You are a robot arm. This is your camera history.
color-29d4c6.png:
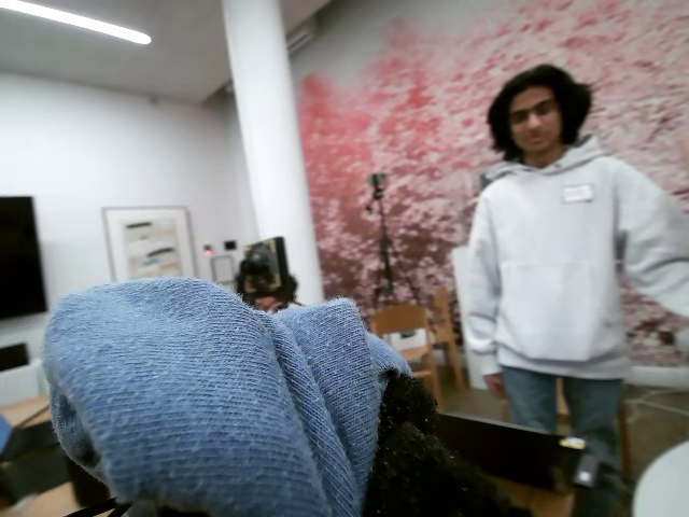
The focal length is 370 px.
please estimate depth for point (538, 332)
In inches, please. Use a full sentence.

From where the picture was taken, point (538, 332) is about 40 inches away.

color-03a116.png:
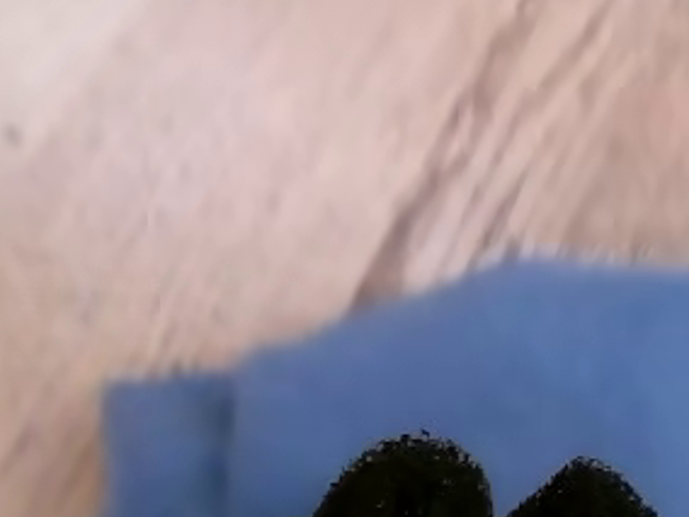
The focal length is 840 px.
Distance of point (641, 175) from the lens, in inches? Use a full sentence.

The camera is separated from point (641, 175) by 8 inches.

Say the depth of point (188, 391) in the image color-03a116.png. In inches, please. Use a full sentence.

Point (188, 391) in the image color-03a116.png sits 6 inches from the camera.

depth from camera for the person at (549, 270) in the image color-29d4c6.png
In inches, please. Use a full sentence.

From where the picture was taken, the person at (549, 270) in the image color-29d4c6.png is about 39 inches away.

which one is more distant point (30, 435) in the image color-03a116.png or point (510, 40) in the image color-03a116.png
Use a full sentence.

Of point (30, 435) in the image color-03a116.png and point (510, 40) in the image color-03a116.png, the one sitting further away is point (510, 40) in the image color-03a116.png.

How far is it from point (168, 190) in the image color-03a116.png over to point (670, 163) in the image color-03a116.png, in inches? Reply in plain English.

Straight-line distance, point (168, 190) in the image color-03a116.png to point (670, 163) in the image color-03a116.png: 5 inches.

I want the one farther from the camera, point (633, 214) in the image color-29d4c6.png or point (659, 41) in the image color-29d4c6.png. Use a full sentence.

Comparing point (633, 214) in the image color-29d4c6.png with point (659, 41) in the image color-29d4c6.png, the object at greater depth is point (659, 41) in the image color-29d4c6.png.

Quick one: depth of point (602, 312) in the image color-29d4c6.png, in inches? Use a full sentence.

From the look of it, point (602, 312) in the image color-29d4c6.png is 37 inches from the camera.

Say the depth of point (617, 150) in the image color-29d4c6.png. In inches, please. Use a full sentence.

Measured from the camera, point (617, 150) in the image color-29d4c6.png is 88 inches away.

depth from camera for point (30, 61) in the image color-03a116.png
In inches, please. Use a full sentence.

Point (30, 61) in the image color-03a116.png has a depth from the camera of 6 inches.

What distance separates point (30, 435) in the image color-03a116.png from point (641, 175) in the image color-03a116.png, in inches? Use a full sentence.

In the real scene, point (30, 435) in the image color-03a116.png and point (641, 175) in the image color-03a116.png are separated by 5 inches, point to point.

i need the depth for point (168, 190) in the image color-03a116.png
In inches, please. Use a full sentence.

Looking through the camera, point (168, 190) in the image color-03a116.png is about 7 inches away.

